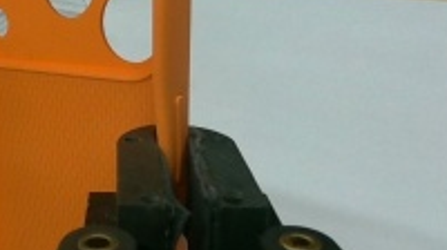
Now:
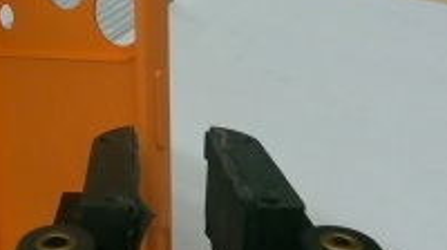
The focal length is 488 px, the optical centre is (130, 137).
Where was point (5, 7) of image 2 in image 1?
moved
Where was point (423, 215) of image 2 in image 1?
[326, 198]
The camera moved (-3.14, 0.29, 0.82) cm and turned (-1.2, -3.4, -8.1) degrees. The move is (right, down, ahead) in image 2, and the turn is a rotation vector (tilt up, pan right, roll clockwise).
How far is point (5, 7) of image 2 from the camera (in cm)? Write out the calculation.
Same point in image 1: it moved, so can't triangulate
Depth ≈ 13.8 cm
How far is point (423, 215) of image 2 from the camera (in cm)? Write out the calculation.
Same point in image 1: (326, 198)
Lens distortion: small
Corrected for the turn = (326, 198) rotated by (1.2, 3.4, 8.1) degrees = (350, 219)
Disparity in x = 350 − 423 = -73 px
Pixels from centre = 350 − 130 = 220 px
Depth = (focal length × move right − pixels from centre × move ahead) / disparity = (488 × (-3.14) − 220 × 0.82) / (-73) = (-1532.32 − 180.4) / (-73) = -1712.72 / (-73) = 23.5 cm
